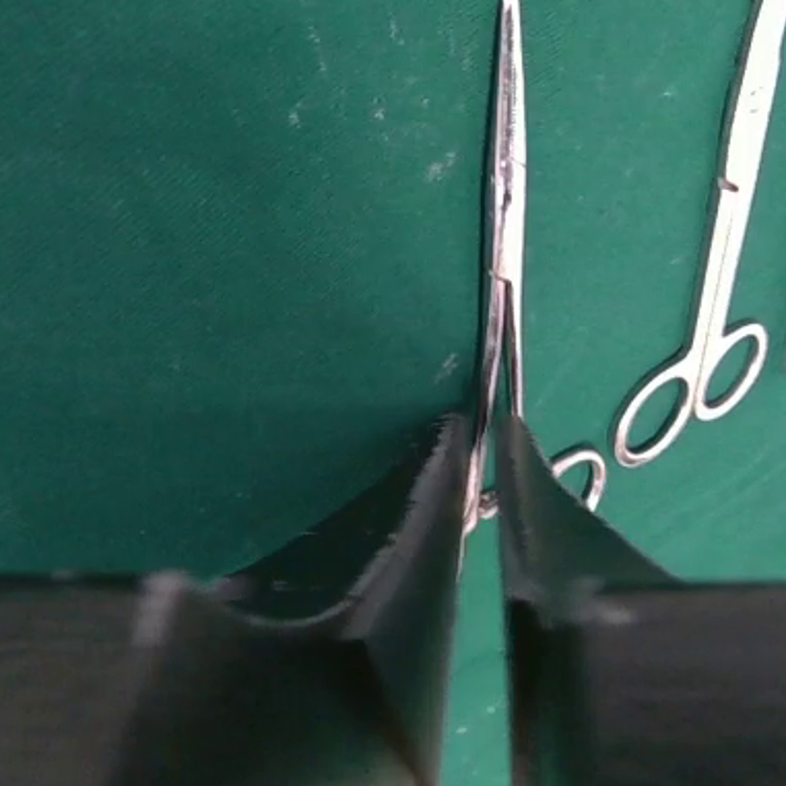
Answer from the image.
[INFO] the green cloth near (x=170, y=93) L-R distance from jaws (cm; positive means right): -3.2
